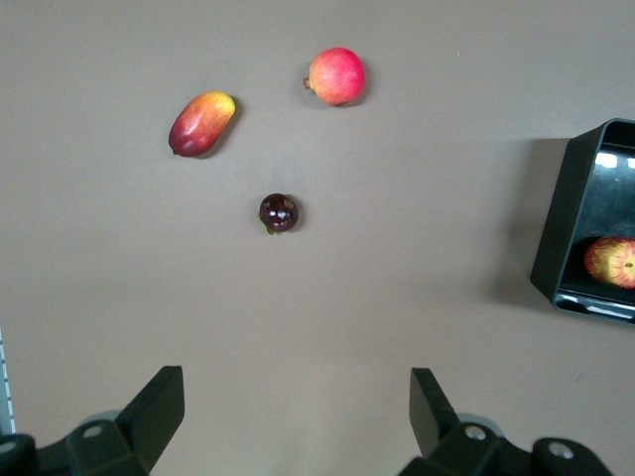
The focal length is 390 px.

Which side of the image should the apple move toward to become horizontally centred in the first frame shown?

Left.

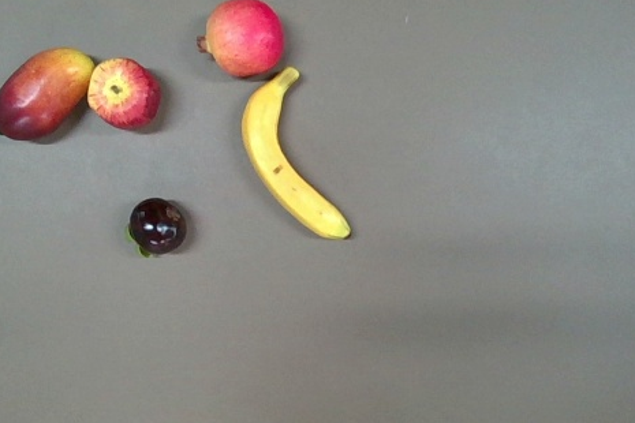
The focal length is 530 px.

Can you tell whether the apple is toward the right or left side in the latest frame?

Left.

